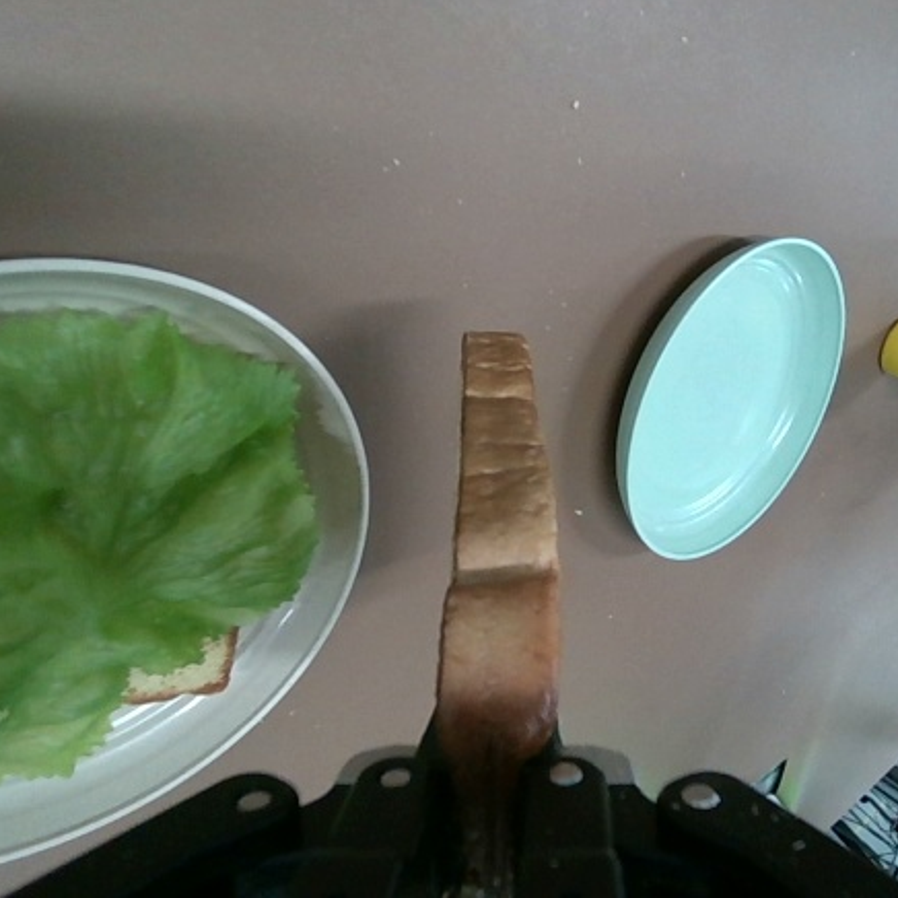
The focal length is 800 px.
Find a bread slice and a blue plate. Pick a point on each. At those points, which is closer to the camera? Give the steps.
Bread slice: pixel (497, 680), depth ≈ 13.2 cm
Blue plate: pixel (732, 388), depth ≈ 50.0 cm
Comparison: 13.2 < 50.0
Closer: bread slice
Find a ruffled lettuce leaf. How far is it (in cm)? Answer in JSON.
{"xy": [99, 505], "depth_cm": 23.3}
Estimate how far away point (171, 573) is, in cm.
25.2
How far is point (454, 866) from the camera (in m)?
0.12
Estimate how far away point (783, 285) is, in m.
0.48
